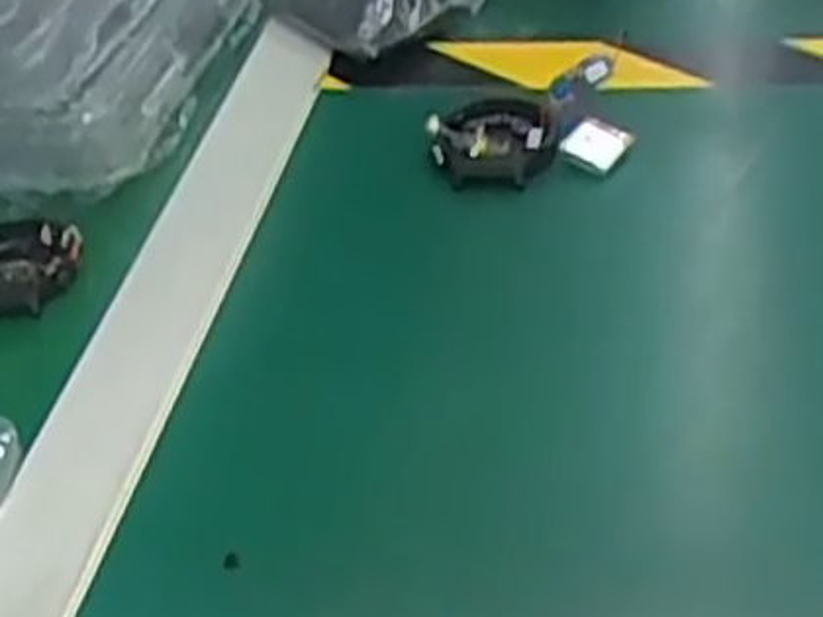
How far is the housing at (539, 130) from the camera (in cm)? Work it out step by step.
Edges: (426, 137), (614, 70)
Real size ≈ 7.9 cm
Apparent size = √((614 - 426)² + (137 - 70)²) = 200 px
Focal length ≈ 1290 px
Distance = focal length · real size / apparent size = 1290 · 7.9 / 200 = 51.0 cm
